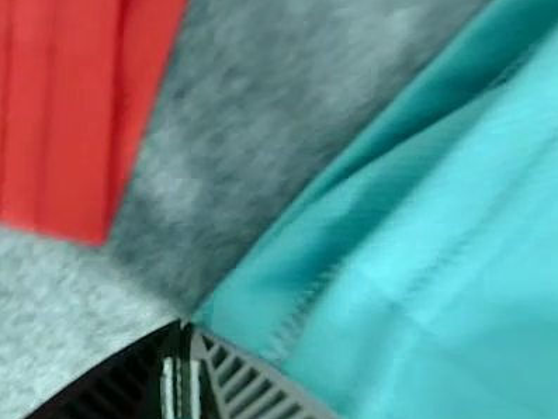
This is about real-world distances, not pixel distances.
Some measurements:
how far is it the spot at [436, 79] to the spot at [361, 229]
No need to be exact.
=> 3 cm.
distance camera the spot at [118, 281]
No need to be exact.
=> 13 cm.
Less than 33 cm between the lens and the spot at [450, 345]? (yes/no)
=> Yes.
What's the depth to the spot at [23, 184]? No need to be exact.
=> 12 cm.
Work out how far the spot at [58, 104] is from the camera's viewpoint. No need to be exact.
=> 11 cm.
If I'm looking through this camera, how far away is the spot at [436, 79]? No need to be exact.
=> 13 cm.
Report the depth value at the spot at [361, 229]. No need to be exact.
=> 13 cm.
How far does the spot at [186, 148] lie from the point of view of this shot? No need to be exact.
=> 13 cm.
